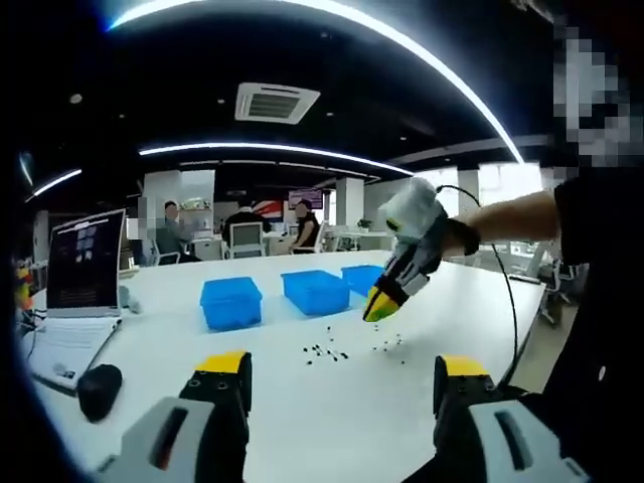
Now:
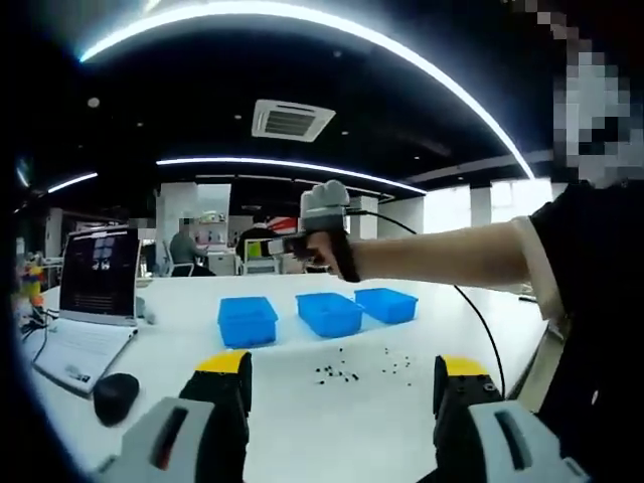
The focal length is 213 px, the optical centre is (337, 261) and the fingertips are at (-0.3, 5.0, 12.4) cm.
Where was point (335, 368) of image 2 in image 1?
[323, 347]
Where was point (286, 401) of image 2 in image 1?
[272, 385]
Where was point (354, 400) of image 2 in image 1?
[345, 382]
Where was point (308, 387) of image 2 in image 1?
[296, 369]
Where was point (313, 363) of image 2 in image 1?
[300, 343]
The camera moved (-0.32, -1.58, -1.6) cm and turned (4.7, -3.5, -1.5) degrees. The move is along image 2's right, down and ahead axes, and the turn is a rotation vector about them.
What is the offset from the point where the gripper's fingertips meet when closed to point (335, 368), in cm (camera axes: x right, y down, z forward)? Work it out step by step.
In image 1: (323, 347)
Lens distortion: small
Corrected for the turn = (323, 347) rotated by (-4.7, 3.5, 1.5) degrees = (333, 368)
Shift in x = 333 - 335 = -2 px, too small to triangulate
Depth by eye ≈ 30.9 cm
Right of the camera ≈ -0.2 cm
Down from the camera ≈ 17.1 cm
From the fingertips = (right, down, depth) - fingertips = (-0.2, 17.1, 30.9) - (-0.3, 5.0, 12.4) = (0.1, 12.1, 18.5) cm
If I closed now, would that point be between the fingertips? no
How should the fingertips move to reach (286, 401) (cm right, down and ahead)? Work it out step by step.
In image 1: (272, 385)
Lens distortion: too large to triangulate
Depth by eye ≈ 22.2 cm
Right of the camera ≈ -6.5 cm
Down from the camera ≈ 17.8 cm
From the fingertips = (right, down, depth) - fingertips = (-6.5, 17.8, 22.2) - (-0.3, 5.0, 12.4) = (-6.2, 12.8, 9.8) cm
If I closed now, would that point be between the fingertips? no
